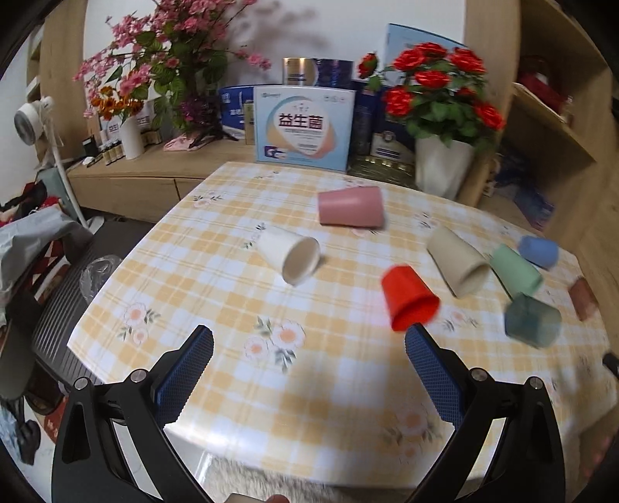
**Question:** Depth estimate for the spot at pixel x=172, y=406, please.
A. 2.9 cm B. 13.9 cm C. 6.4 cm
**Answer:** C

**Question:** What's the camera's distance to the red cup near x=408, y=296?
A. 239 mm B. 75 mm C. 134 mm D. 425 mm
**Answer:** A

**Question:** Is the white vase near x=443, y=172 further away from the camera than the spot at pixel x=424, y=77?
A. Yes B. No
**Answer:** A

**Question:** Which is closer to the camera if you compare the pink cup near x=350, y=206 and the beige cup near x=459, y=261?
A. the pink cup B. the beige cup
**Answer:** B

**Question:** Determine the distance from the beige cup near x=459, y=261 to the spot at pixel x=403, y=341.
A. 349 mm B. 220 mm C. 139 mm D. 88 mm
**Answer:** C

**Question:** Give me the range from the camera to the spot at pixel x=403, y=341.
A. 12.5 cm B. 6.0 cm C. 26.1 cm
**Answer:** C

